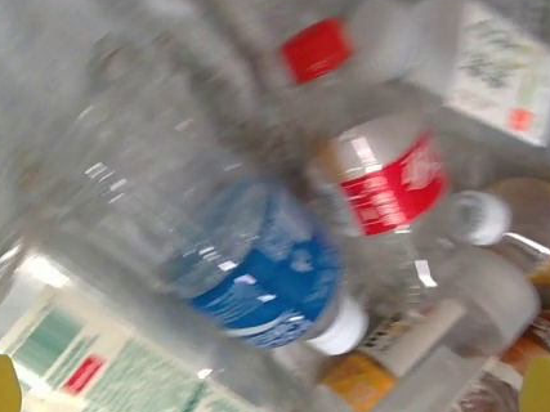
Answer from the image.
The sideways direction that takes the gripper toward the blue-labelled bottle @ <139, 177> is left.
Moving the blue-labelled bottle @ <139, 177> over to the red cap @ <320, 48> requires a horizontal shift in the frame to the right.
the on-screen vertical direction for getting the blue-labelled bottle @ <139, 177> to the red cap @ <320, 48> is up
